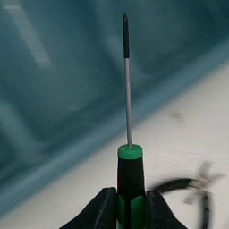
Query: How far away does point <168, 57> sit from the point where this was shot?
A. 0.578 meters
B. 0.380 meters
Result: B. 0.380 meters
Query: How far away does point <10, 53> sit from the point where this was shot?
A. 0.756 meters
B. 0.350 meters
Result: B. 0.350 meters
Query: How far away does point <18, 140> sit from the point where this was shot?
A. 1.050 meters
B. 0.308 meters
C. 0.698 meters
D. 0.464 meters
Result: B. 0.308 meters
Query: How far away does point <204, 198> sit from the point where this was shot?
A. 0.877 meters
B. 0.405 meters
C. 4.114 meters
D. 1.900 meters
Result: B. 0.405 meters
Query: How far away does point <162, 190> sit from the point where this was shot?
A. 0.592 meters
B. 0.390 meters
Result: B. 0.390 meters
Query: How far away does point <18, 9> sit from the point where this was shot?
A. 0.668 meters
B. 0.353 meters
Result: B. 0.353 meters
